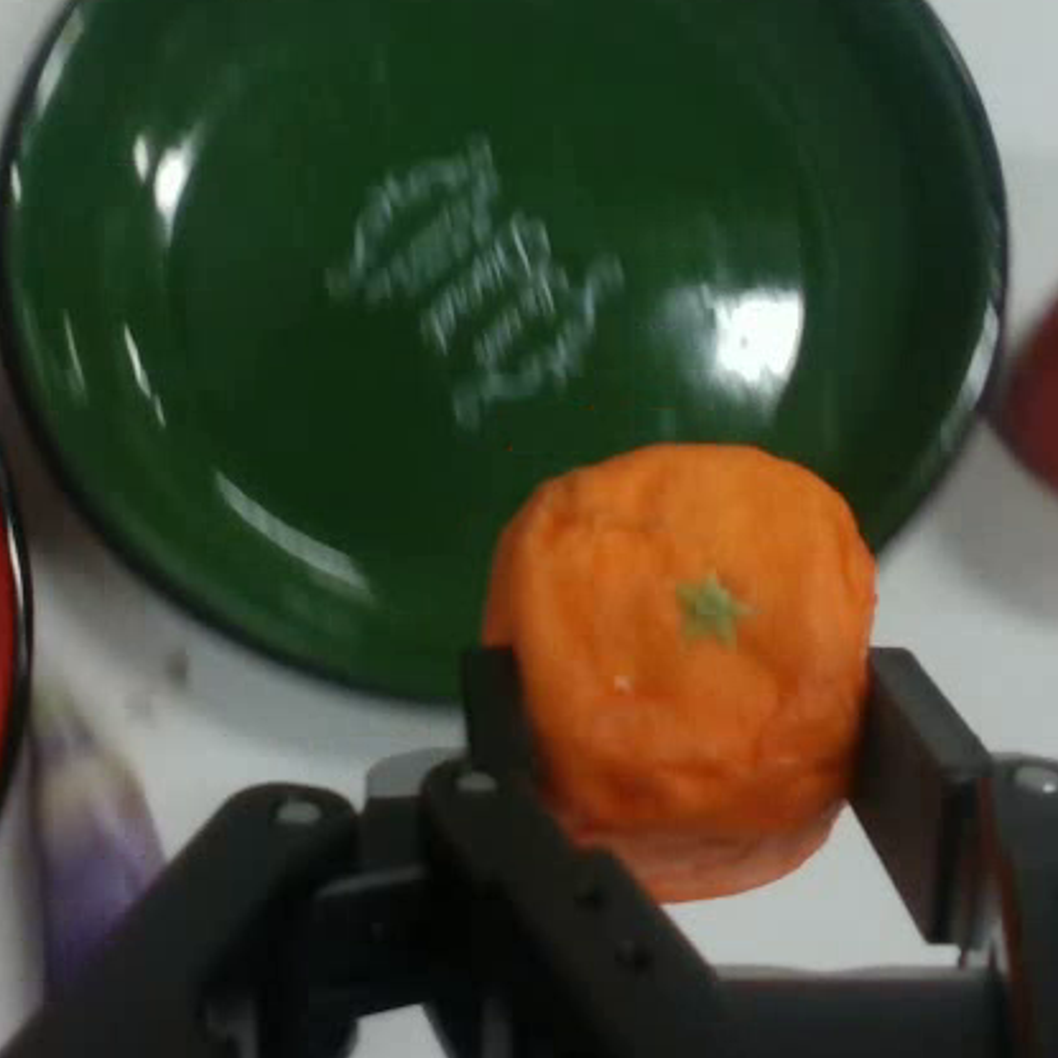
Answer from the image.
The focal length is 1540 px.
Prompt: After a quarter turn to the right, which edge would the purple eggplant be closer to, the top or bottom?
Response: top

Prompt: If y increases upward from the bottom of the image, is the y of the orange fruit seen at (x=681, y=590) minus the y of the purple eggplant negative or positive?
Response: positive

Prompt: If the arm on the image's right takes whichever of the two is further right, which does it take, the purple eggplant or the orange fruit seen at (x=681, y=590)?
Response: the orange fruit

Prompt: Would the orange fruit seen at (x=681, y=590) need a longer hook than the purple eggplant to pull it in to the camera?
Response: no

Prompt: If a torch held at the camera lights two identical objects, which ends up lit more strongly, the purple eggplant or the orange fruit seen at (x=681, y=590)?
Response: the orange fruit

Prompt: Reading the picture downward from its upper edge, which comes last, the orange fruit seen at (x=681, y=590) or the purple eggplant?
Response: the purple eggplant

